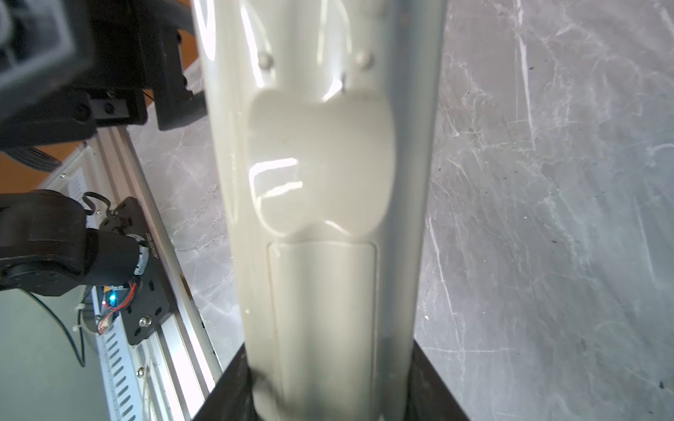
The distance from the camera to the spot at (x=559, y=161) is 23.9 cm.
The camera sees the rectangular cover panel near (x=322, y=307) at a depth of 6.2 cm.
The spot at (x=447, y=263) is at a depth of 24.4 cm.
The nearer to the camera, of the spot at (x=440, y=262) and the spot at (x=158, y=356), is the spot at (x=440, y=262).
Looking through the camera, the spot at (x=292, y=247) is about 5.8 cm away.
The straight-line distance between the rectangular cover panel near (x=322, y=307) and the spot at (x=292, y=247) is 1.6 cm.
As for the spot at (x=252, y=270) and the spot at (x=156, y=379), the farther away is the spot at (x=156, y=379).
